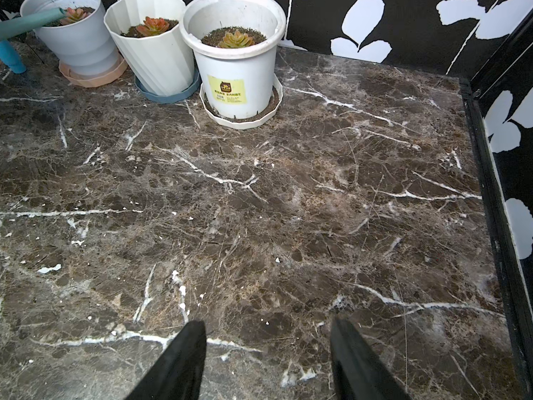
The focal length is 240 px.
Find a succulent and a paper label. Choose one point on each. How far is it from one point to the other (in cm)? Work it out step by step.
Succulent: at (238, 40), depth ≈ 39.9 cm
Paper label: at (226, 89), depth ≈ 40.7 cm
Difference in the image plane ≈ 7.6 cm
Depth difference = 40.7 − 39.9 = 0.8 cm
Total distance = √(difference in the image plane² + depth difference²) = √(7.6² + 0.8²) = 7.6 cm
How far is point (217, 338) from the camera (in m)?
0.308
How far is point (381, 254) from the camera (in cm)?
36.2
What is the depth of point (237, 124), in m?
0.454
